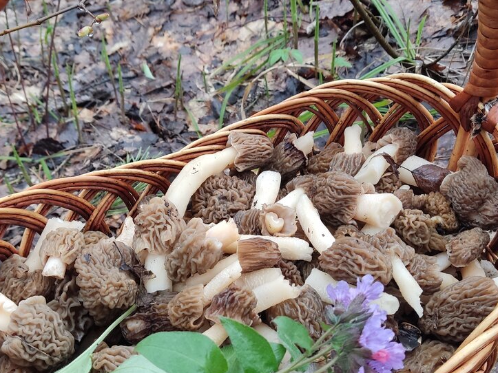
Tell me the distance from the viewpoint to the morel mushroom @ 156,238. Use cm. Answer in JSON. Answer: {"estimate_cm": 49.7}
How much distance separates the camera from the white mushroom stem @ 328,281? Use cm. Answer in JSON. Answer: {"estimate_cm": 49.6}
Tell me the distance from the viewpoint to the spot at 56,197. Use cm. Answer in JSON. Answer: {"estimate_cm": 51.7}
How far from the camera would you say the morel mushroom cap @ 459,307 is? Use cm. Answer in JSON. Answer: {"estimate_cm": 47.5}
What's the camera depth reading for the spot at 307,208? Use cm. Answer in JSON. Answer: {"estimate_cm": 52.8}
